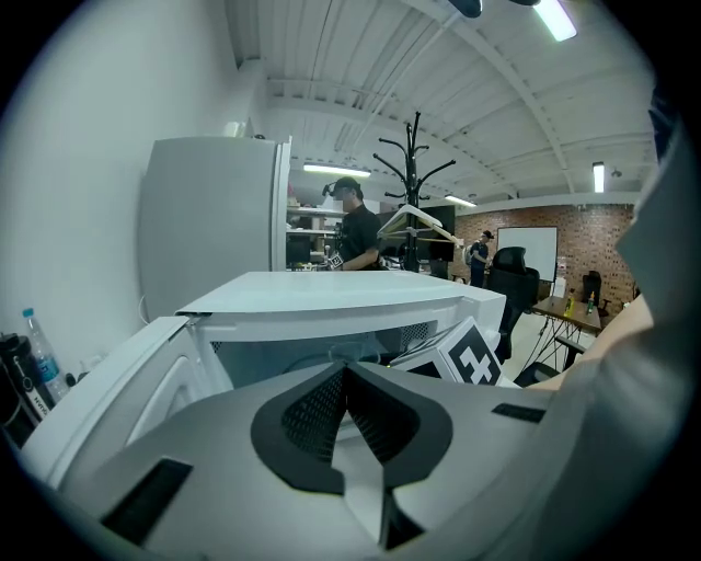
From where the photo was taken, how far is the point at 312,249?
323.1 cm

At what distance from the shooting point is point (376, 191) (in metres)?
3.58

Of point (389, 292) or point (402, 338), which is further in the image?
point (402, 338)

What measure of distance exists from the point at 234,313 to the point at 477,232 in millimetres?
5755

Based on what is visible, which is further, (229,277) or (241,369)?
(229,277)

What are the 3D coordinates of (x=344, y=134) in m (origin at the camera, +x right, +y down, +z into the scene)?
(-0.060, -2.237, 2.055)

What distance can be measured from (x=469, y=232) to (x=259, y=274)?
575.2 cm

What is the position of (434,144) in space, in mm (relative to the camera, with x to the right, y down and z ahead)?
(1322, -2091, 1951)

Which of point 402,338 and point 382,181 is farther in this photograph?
point 382,181

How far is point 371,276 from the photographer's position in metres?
0.36

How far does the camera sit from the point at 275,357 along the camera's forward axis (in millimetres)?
345

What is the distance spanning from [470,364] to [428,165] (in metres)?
3.83

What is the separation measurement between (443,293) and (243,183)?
646 millimetres

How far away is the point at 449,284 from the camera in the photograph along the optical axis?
0.30m

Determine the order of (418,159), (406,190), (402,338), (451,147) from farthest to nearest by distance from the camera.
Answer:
(418,159) → (451,147) → (406,190) → (402,338)

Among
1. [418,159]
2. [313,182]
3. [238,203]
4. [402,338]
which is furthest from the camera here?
[313,182]

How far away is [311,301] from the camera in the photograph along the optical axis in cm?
17.3

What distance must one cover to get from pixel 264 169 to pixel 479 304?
69.3 centimetres

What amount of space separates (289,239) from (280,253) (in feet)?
9.61

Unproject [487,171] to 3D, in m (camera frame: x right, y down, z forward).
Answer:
(2.874, -2.233, 2.432)

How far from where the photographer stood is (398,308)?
7.15 inches

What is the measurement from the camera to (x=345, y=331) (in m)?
0.17

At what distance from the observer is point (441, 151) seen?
6.932 ft
